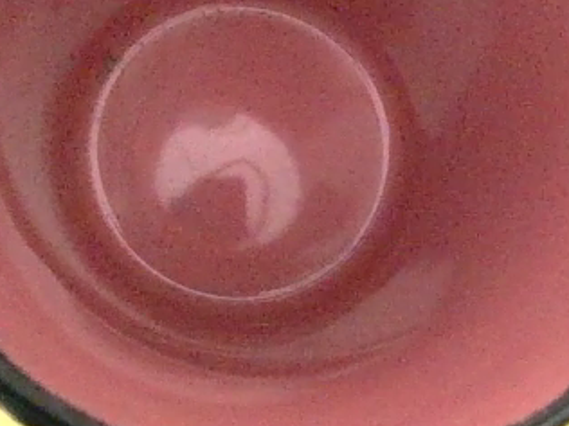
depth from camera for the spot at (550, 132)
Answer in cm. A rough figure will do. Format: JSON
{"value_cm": 9}

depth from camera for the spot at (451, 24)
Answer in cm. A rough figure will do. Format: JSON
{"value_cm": 11}

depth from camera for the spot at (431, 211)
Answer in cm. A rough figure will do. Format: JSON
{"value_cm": 12}

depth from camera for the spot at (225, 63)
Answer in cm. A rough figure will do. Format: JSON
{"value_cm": 14}

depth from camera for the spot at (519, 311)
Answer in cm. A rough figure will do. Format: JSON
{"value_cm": 7}

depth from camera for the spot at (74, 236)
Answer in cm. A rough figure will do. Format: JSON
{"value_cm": 12}

